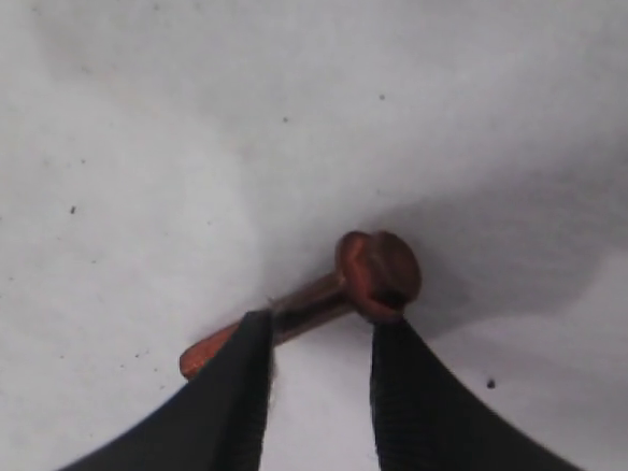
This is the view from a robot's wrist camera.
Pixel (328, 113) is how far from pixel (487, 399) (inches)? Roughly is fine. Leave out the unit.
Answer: 3
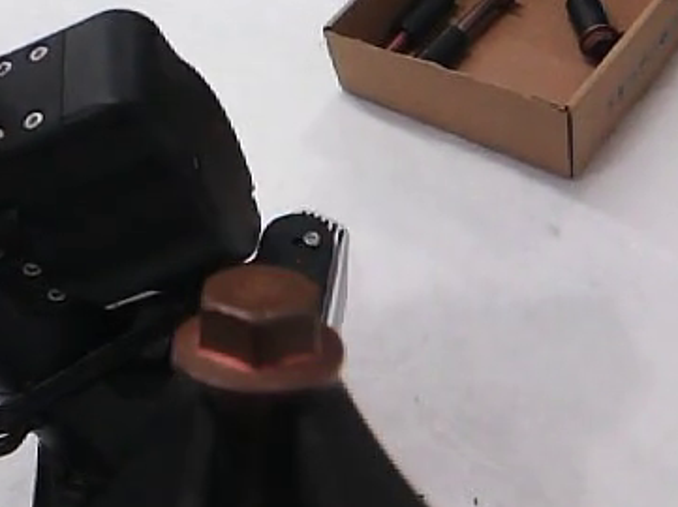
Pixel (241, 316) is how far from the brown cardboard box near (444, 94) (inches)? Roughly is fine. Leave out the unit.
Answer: 15
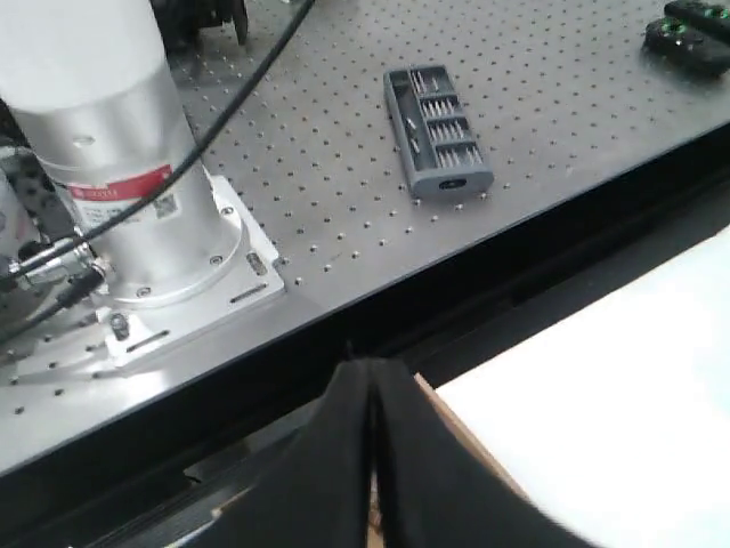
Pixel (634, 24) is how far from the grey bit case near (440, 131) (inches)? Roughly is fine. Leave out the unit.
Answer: 13
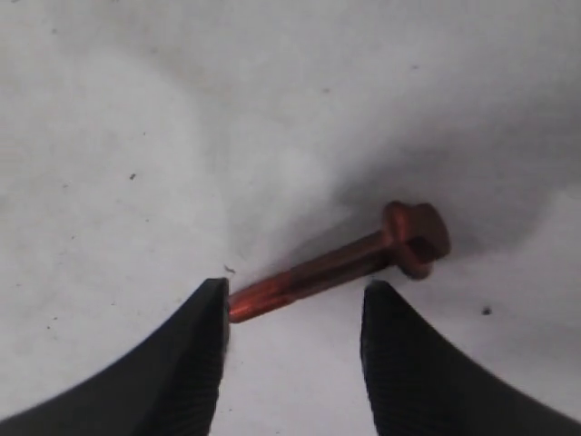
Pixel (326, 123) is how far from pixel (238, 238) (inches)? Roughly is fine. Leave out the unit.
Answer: 2
